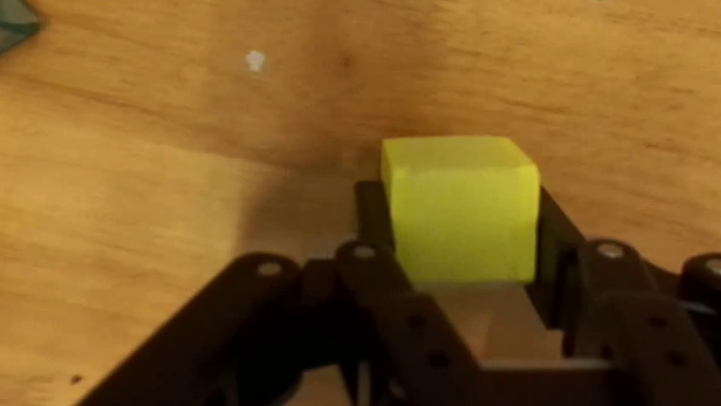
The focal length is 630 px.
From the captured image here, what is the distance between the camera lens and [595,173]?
0.607 feet

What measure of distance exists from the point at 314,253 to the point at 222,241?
28 millimetres

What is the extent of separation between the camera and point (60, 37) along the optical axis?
0.179m

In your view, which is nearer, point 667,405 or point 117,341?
point 667,405

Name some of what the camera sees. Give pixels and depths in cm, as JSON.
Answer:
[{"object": "yellow block", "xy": [463, 216], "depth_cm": 14.7}]

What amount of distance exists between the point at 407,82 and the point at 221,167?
60mm

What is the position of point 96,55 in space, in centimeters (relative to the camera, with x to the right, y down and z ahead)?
(-7.7, -4.3, 18.0)

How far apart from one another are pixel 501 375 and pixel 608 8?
124 mm

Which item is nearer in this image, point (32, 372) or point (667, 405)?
point (667, 405)

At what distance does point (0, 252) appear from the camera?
19.0 centimetres

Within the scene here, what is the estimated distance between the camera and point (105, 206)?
18.7 cm

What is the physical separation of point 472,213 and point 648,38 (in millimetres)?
81

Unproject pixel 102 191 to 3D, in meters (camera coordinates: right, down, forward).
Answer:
(-0.077, -0.003, 0.187)

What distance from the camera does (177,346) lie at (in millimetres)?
97

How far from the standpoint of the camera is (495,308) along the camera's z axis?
0.191m

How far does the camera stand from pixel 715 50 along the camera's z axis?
0.179 m

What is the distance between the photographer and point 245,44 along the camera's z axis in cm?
17.9
